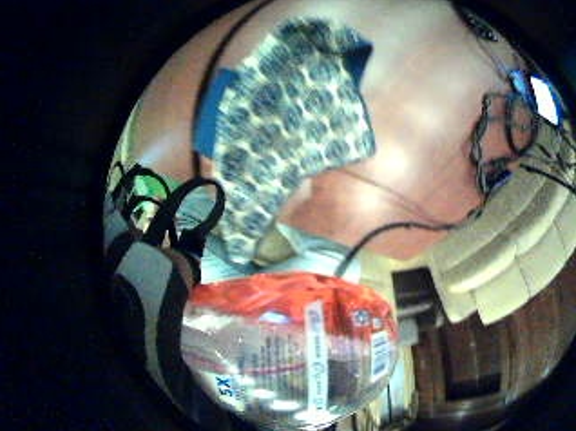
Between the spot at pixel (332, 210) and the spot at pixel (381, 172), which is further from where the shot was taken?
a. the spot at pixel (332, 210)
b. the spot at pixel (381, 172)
a. the spot at pixel (332, 210)
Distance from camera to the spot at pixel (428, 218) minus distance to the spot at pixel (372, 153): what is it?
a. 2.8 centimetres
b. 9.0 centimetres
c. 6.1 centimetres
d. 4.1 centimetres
a. 2.8 centimetres
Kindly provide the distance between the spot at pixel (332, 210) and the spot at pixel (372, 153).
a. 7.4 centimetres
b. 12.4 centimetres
b. 12.4 centimetres
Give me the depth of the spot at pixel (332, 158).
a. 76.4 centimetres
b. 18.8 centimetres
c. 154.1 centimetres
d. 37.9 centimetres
b. 18.8 centimetres
